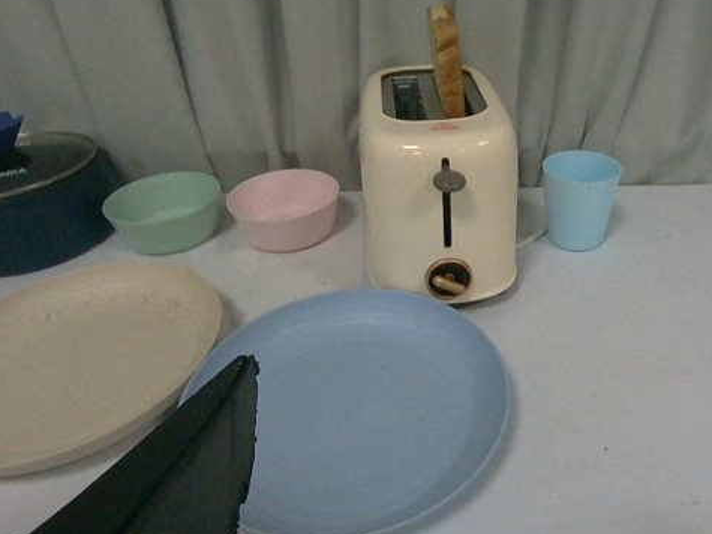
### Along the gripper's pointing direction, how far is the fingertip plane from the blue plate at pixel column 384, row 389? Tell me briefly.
0.245 m along the approach axis.

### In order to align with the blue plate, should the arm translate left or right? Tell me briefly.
Going by the photo, left.

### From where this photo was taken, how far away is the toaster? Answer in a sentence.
I'd say 0.451 m.

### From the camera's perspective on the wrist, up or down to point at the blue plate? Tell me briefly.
Looks like down.

